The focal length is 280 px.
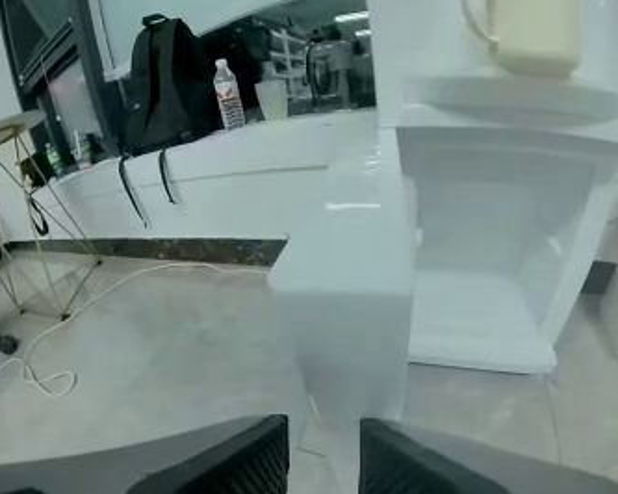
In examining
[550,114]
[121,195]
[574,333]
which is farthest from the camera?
[121,195]

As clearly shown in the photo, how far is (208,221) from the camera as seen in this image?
83.3cm

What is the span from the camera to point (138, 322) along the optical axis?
71.1 centimetres

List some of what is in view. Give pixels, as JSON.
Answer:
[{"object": "water dispenser", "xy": [498, 116]}]

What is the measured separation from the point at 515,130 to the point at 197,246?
89.2 centimetres

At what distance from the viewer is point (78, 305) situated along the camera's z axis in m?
0.852

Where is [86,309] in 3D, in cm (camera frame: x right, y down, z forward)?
(-77.5, 19.5, 82.3)

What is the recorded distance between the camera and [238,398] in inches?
18.03

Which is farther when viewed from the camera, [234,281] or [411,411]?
[234,281]

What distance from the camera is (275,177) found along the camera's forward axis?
0.684 m

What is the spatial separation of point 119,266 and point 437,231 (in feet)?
3.844

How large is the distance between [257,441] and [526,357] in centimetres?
47.6

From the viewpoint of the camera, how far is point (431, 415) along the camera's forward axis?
0.364 metres

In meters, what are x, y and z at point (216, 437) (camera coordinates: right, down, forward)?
(-0.028, 0.055, 0.069)

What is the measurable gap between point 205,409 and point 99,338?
466 millimetres

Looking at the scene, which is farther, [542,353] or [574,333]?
[574,333]

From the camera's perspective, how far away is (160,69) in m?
0.794

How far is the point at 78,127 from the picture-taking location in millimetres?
1394
